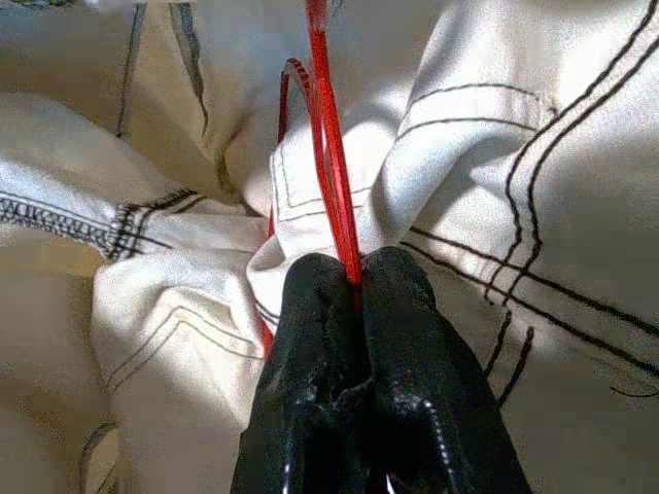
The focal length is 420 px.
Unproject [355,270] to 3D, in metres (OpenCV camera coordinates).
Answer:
(0.005, 0.005, 0.085)

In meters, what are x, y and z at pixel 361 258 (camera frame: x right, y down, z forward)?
(0.007, 0.003, 0.093)

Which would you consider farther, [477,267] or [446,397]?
[477,267]

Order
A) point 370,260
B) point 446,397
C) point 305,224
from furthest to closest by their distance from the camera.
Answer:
1. point 305,224
2. point 370,260
3. point 446,397

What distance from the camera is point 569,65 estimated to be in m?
0.09

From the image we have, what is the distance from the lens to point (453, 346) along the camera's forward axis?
65 mm

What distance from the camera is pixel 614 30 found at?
8.5cm

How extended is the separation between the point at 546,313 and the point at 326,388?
0.06m

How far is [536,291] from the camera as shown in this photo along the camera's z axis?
0.10 meters

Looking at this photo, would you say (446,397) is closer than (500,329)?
Yes

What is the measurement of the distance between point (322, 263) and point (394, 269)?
1.4cm

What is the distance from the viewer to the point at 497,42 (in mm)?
90

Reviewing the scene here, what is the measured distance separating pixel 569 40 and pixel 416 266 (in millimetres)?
60

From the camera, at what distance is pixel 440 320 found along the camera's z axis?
0.227 feet

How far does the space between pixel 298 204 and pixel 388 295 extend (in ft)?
0.24

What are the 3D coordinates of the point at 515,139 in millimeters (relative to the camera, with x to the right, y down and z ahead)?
(41, -24, 91)

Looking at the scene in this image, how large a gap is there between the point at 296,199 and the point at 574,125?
8.4 centimetres

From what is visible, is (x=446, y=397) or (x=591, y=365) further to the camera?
(x=591, y=365)

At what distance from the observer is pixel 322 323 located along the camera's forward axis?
0.07m

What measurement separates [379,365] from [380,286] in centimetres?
1.8

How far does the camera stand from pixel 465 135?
0.09 meters

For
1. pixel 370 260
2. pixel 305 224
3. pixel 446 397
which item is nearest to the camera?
pixel 446 397

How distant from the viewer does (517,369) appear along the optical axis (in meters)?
0.10
